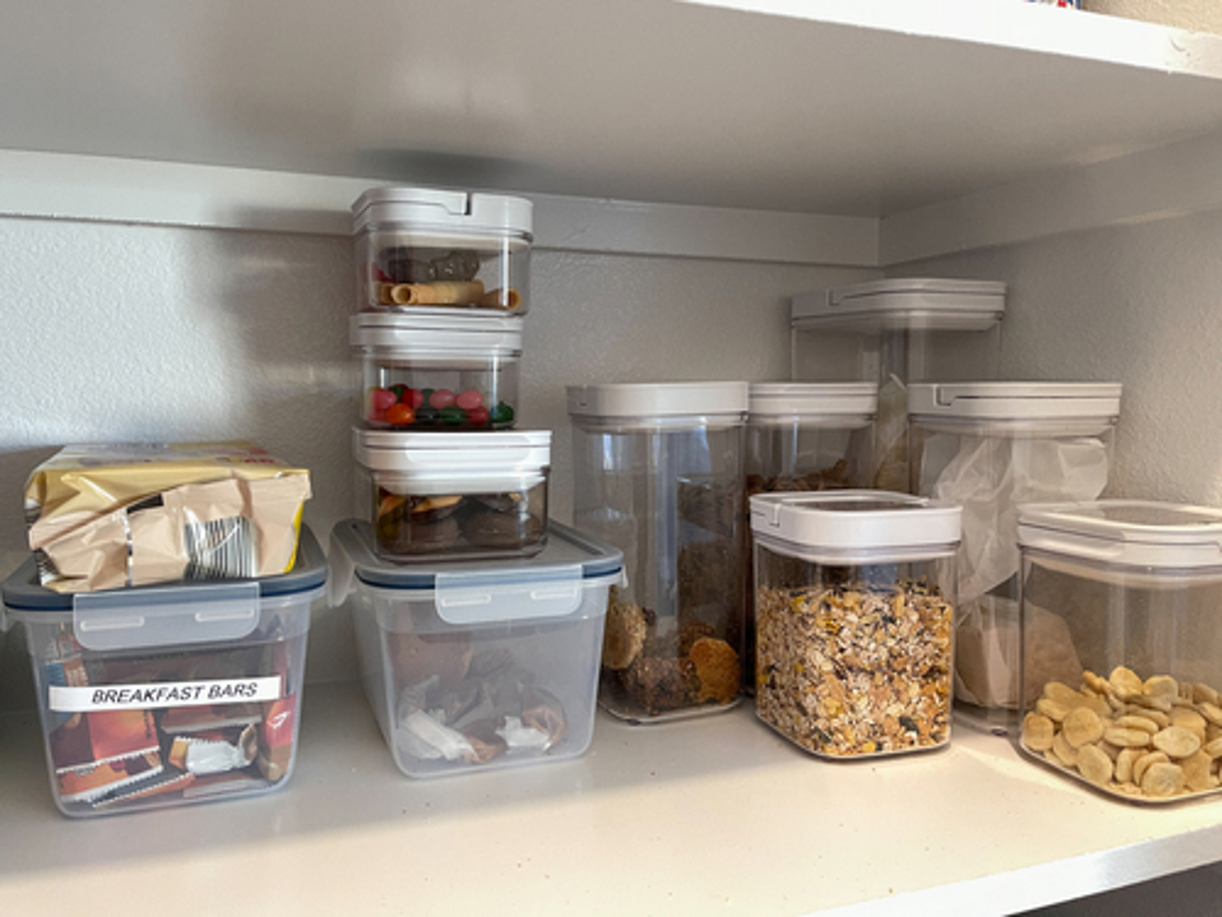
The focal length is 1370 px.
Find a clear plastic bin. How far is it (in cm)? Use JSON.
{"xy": [991, 492], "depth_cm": 83.4}
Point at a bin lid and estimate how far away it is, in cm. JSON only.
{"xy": [480, 575], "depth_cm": 74.1}
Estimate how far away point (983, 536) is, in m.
0.84
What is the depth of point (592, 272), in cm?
97.3
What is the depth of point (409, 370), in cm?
80.9
